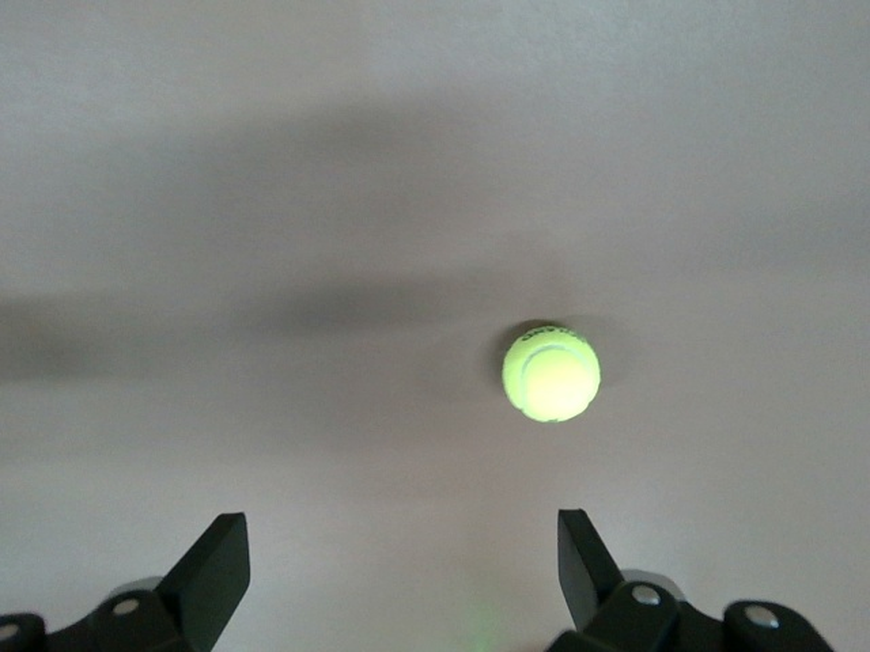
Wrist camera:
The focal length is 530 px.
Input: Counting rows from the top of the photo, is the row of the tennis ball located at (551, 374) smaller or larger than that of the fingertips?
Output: Smaller
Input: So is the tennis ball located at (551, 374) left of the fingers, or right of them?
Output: Right
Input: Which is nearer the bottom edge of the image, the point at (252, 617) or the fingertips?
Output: The point at (252, 617)
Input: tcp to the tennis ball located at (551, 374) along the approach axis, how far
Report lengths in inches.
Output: 7.3 in
